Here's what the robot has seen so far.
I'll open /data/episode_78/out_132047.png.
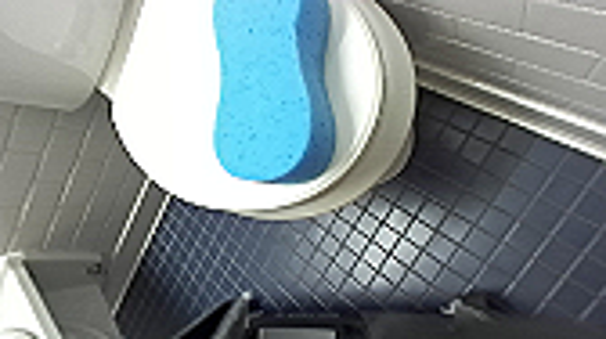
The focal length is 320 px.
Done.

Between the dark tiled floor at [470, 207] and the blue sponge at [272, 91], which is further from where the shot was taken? the dark tiled floor
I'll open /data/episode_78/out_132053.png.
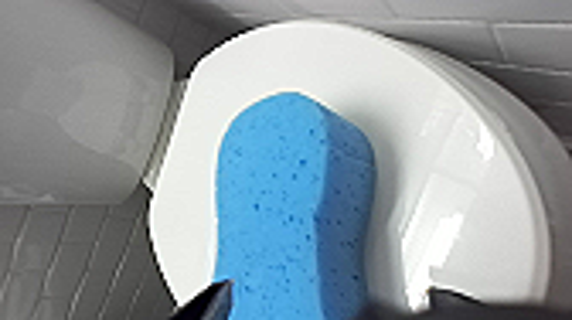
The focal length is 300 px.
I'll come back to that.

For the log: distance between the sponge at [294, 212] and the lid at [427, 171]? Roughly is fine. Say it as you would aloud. ninety-one millimetres
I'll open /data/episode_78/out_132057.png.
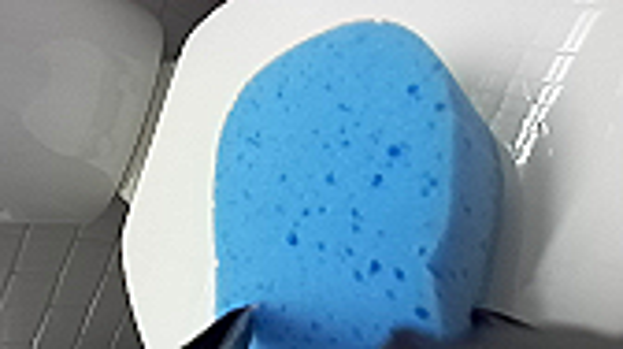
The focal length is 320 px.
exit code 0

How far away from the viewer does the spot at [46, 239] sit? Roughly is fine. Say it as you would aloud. five hundred ninety-nine millimetres
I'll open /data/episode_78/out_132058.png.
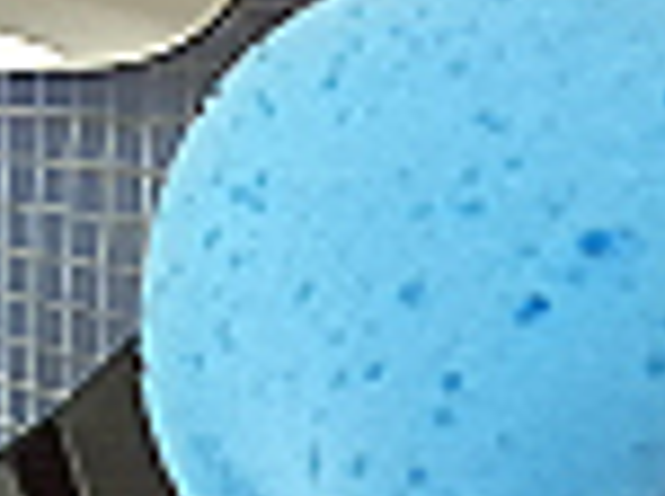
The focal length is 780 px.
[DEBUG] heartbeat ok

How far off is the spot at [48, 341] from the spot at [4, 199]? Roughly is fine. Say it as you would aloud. one hundred seventy-four millimetres
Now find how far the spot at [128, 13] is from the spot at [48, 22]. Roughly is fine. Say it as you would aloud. sixty-seven millimetres
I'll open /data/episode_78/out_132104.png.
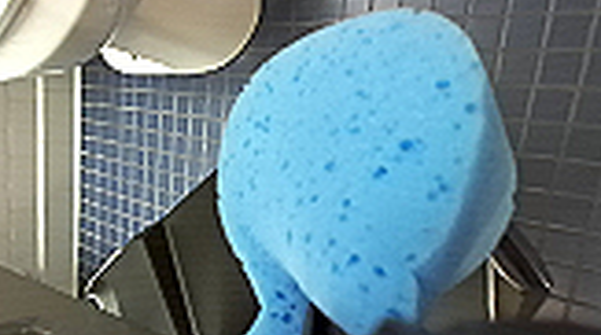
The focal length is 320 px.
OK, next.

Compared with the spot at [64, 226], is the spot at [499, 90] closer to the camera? yep
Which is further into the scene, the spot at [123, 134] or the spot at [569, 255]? the spot at [123, 134]
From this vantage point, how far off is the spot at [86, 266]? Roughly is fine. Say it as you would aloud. one thousand sixty-five millimetres
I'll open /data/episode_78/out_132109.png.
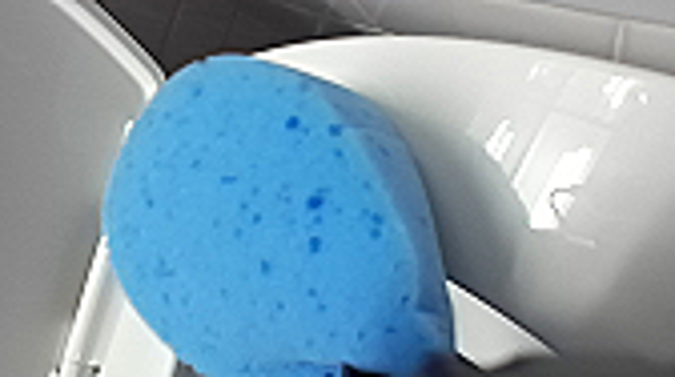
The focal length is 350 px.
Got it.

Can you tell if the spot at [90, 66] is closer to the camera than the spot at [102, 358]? yep
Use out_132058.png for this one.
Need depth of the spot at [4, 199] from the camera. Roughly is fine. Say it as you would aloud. eight hundred ninety-six millimetres
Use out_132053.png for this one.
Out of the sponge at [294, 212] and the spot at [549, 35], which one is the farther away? the spot at [549, 35]
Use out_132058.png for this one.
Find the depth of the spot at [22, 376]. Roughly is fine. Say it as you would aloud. nine hundred one millimetres
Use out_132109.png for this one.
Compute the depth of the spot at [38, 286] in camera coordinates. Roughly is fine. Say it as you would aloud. two hundred twenty-nine millimetres
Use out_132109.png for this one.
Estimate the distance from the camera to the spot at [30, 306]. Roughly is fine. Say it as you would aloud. two hundred twenty-eight millimetres
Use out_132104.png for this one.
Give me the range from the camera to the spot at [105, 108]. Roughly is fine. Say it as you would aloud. nine hundred fifty-five millimetres
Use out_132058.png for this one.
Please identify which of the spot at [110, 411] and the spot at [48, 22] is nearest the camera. the spot at [110, 411]
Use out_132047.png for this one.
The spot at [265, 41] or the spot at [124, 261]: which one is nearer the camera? the spot at [265, 41]
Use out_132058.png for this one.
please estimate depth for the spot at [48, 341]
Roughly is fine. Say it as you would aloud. eight hundred seventy-five millimetres
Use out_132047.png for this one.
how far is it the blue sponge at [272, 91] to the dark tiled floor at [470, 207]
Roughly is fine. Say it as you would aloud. five hundred forty-eight millimetres
